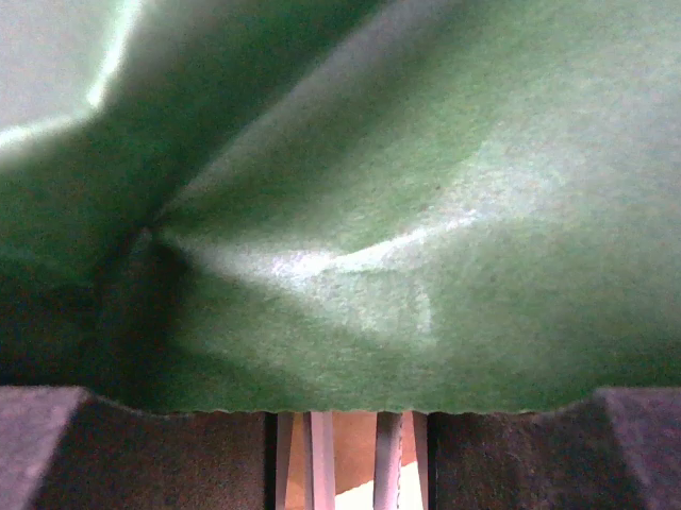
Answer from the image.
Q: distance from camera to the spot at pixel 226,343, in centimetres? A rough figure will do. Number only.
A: 7
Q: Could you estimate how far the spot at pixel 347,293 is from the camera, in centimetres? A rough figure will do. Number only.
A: 6
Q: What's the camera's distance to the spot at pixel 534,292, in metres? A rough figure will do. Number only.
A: 0.06
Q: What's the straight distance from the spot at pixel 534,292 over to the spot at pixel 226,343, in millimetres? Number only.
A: 44
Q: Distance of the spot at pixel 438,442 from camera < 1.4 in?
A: No.
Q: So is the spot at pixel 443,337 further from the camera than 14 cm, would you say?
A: No.
